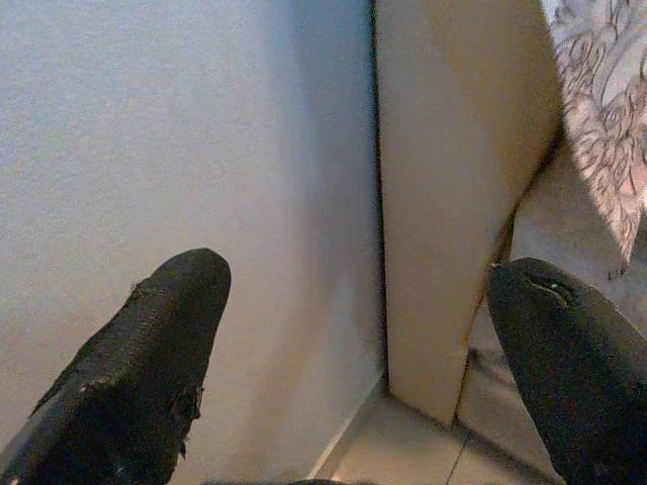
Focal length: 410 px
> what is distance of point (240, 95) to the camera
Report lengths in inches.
The camera is 10.8 in from point (240, 95).
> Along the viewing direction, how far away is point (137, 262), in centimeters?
It's 25.0 cm away.
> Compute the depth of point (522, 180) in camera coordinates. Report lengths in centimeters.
Close to 35.2 cm.
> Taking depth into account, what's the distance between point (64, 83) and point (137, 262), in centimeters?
It's about 10.4 cm.
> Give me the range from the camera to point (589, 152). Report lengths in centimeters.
I'd estimate 26.4 cm.
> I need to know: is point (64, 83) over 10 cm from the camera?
Yes
